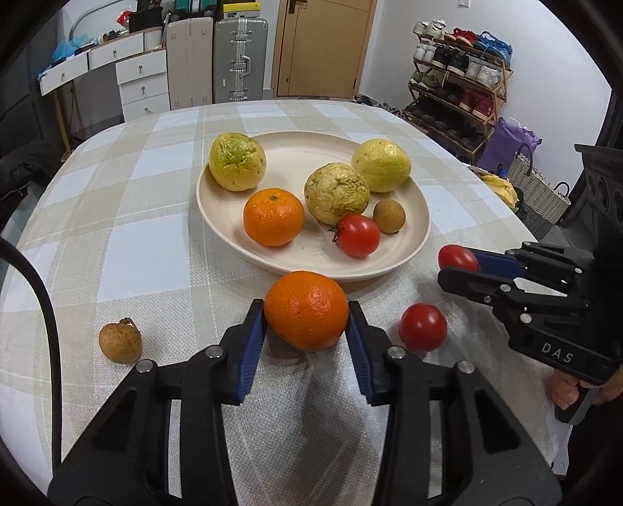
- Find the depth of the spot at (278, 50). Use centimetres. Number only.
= 213.9
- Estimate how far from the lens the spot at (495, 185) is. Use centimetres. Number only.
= 72.4
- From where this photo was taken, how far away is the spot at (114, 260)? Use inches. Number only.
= 6.5
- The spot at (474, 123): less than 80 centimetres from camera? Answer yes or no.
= No
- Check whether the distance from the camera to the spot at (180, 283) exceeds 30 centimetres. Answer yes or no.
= No
